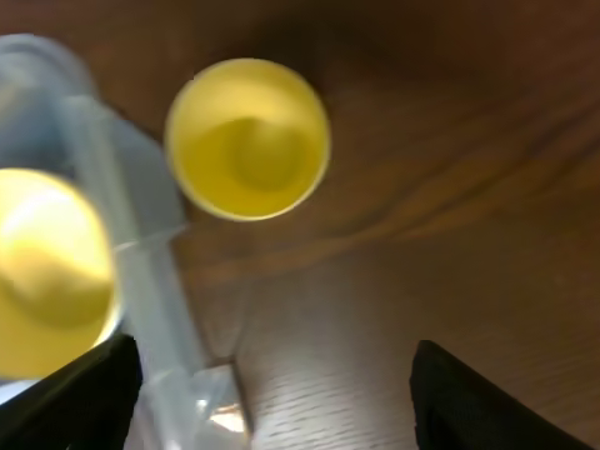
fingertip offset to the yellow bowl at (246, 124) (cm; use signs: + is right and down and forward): (-2, -2, 20)
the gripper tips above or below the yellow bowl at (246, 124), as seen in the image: below
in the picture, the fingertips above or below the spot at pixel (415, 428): above
